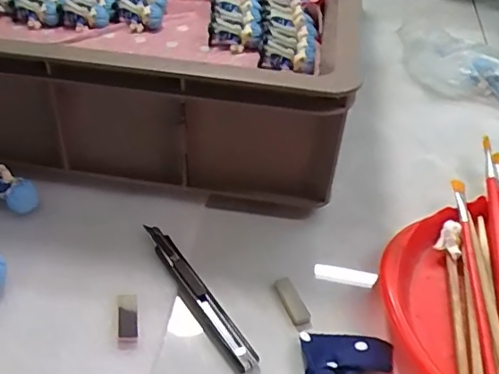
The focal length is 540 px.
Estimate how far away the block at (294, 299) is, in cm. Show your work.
Edges: (279, 278), (306, 326)
True size: about 4.0 cm
Size in pixels = sqrt((306 - 279)^2 + (326 - 278)^2) = 55 px
Depth = focal length * true size / size in pixels = 540 * 4.0 / 55 = 39.3 cm
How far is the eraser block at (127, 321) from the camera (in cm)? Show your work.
Edges: (127, 294), (128, 349)
True size: about 3.8 cm
Size in pixels = sqrt((128 - 127)^2 + (349 - 294)^2) = 55 px
Depth = focal length * true size / size in pixels = 540 * 3.8 / 55 = 37.3 cm
